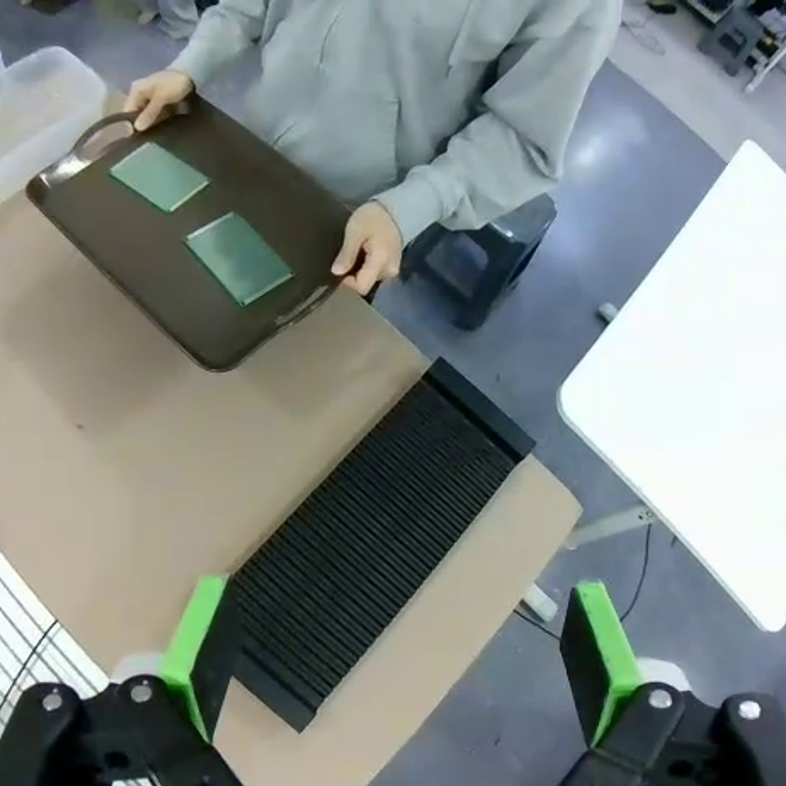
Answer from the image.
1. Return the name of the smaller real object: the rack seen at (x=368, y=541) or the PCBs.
The PCBs
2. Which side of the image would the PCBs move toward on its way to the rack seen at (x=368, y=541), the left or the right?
Right
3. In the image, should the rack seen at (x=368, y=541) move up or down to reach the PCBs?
Up
